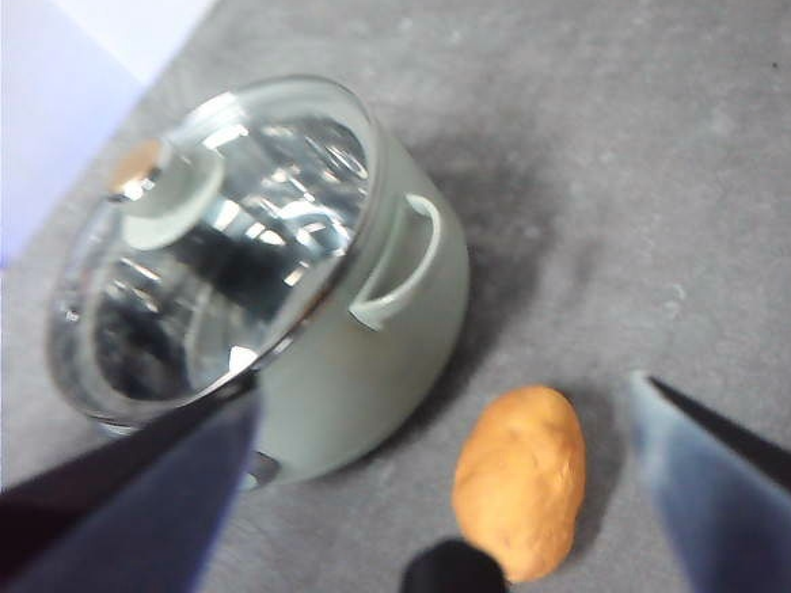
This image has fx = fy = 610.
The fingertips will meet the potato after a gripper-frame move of 3.8 cm to the right, 12.9 cm down and 11.9 cm forward.
